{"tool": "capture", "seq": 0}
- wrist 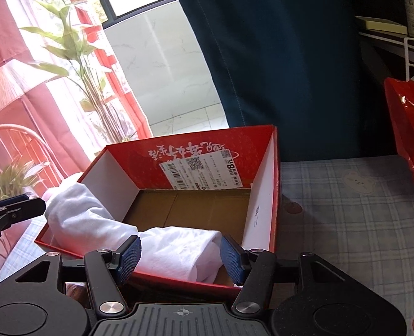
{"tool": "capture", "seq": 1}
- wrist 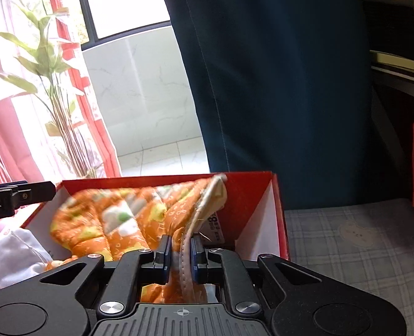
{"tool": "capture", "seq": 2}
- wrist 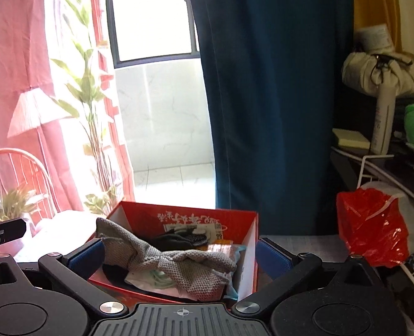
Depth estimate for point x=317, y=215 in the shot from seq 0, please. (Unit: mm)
327 mm
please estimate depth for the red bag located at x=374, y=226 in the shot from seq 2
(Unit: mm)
313 mm
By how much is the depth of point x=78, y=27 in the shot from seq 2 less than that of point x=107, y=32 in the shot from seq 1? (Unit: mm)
916 mm
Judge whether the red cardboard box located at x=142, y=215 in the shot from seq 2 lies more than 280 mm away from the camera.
yes
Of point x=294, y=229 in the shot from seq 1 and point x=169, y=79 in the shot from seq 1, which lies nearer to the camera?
point x=294, y=229 in the shot from seq 1
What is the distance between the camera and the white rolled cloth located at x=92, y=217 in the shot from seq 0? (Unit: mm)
284 mm
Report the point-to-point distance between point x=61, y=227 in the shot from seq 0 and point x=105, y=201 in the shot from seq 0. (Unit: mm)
124 mm
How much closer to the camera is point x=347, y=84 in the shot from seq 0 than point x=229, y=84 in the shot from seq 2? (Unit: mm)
152 mm
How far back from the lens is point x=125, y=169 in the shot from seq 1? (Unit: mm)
1778 mm
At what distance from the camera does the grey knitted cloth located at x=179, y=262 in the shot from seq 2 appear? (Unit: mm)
352 mm
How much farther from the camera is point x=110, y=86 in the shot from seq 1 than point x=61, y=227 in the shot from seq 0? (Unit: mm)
1462 mm
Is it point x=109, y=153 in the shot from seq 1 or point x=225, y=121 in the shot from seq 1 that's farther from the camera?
point x=109, y=153 in the shot from seq 1
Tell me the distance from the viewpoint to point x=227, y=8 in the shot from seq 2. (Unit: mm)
392 mm
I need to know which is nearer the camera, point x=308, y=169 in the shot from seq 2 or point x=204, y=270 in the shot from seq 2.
point x=204, y=270 in the shot from seq 2
